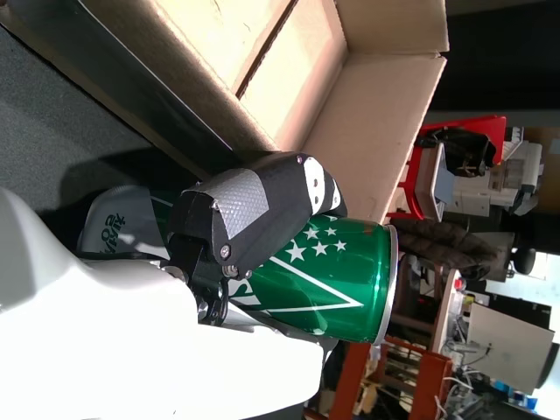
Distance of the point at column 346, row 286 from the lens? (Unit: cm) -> 11.9 centimeters
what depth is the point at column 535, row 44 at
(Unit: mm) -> 2097 millimeters
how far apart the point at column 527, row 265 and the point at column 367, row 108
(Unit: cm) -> 395.0 centimeters
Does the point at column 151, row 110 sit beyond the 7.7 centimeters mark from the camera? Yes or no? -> yes
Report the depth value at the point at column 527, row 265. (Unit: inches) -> 133.7 inches
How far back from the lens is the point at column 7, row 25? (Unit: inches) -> 4.9 inches
